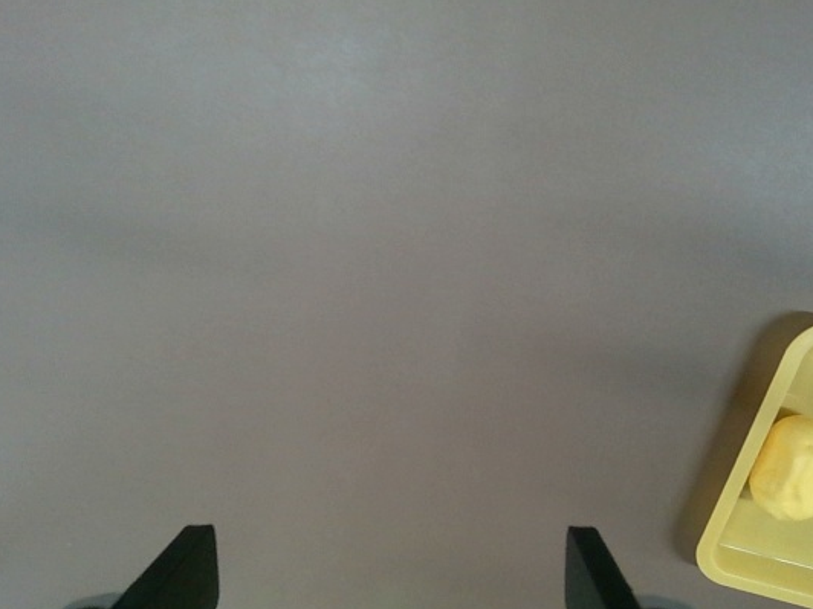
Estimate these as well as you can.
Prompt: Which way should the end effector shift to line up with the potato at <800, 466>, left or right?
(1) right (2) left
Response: 1

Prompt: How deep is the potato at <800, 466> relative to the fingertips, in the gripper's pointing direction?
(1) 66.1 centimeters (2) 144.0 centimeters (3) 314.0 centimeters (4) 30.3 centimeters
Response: 4

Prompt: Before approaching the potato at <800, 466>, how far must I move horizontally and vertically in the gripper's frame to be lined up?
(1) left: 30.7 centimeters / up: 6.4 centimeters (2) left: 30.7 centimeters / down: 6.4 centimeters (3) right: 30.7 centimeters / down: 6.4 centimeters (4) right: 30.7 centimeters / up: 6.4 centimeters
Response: 3

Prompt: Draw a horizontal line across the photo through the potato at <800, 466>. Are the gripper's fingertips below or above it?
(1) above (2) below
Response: 2

